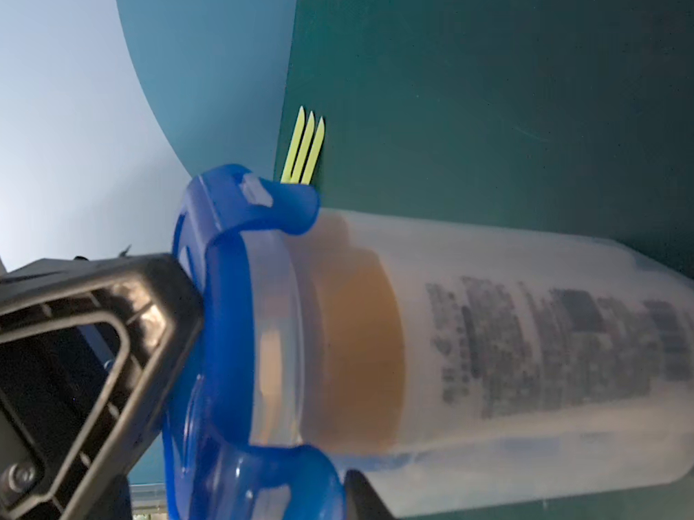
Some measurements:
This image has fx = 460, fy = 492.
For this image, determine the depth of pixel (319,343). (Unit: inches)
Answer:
It's 3.8 in away.
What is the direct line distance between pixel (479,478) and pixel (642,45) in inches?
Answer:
Straight line: 5.5 in.
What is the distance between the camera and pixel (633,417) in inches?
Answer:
Somewhere near 5.4 in.
